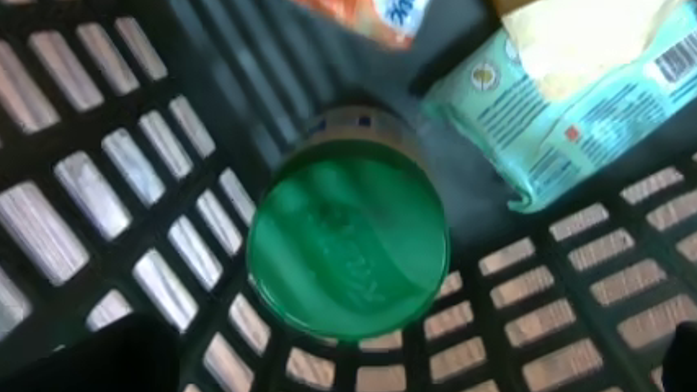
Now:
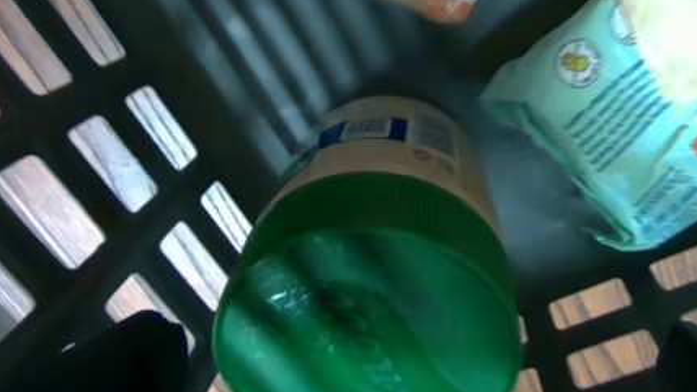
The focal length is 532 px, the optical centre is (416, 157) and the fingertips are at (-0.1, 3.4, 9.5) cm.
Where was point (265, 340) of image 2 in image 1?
[283, 245]
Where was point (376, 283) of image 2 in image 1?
[355, 199]
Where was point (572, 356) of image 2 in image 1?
[492, 291]
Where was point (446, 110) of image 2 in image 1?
[397, 115]
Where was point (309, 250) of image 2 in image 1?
[315, 173]
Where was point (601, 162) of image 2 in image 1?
[504, 142]
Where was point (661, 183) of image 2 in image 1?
[546, 157]
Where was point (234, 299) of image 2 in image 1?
[264, 212]
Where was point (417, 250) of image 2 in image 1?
[381, 172]
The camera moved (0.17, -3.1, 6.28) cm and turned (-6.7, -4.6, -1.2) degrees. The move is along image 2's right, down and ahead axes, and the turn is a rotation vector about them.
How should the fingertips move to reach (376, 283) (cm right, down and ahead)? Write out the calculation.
Match in image 1: (355, 199)
Lens distortion: small
Corrected for the turn = (355, 199) rotated by (6.7, 4.6, 1.2) degrees = (398, 136)
Parallax in y = 136 − 283 = -147 px
Pixels from centre = 136 − 157 = -21 px
Depth = (focal length × move down − pixels from centre × move ahead) ÷ parallax = (532 × (-3.1) − (-21) × 6.28) ÷ (-147) = (-1649.2 − (-131.88)) ÷ (-147) = -1517.32 ÷ (-147) = 10.3 cm
Right of the camera = (x − centre x) × depth ÷ focal length = (376 − 416) × 10.3 ÷ 532 = -0.8 cm
Down from the camera = (y − centre y) × depth ÷ focal length = (283 − 157) × 10.3 ÷ 532 = 2.4 cm
From the fingertips = (right, down, depth) − fingertips = (-0.8, 2.4, 10.3) − (-0.1, 3.4, 9.5) = (-0.7, -1.0, 0.8) cm
If I closed now, would that point be between the fingertips? maybe
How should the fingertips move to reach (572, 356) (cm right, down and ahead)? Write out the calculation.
Match in image 1: (492, 291)
Lens distortion: small
Corrected for the turn = (492, 291) rotated by (6.7, 4.6, 1.2) degrees = (532, 230)
Parallax in y = 230 − 356 = -126 px
Pixels from centre = 230 − 157 = 73 px
Depth = (focal length × move down − pixels from centre × move ahead) ÷ parallax = (532 × (-3.1) − 73 × 6.28) ÷ (-126) = (-1649.2 − 458.44) ÷ (-126) = -2107.64 ÷ (-126) = 16.7 cm
Right of the camera = (x − centre x) × depth ÷ focal length = (572 − 416) × 16.7 ÷ 532 = 4.9 cm
Down from the camera = (y − centre y) × depth ÷ focal length = (356 − 157) × 16.7 ÷ 532 = 6.2 cm
From the fingertips = (right, down, depth) − fingertips = (4.9, 6.2, 16.7) − (-0.1, 3.4, 9.5) = (5.0, 2.8, 7.2) cm
If I closed now, would that point be between the fingertips? no
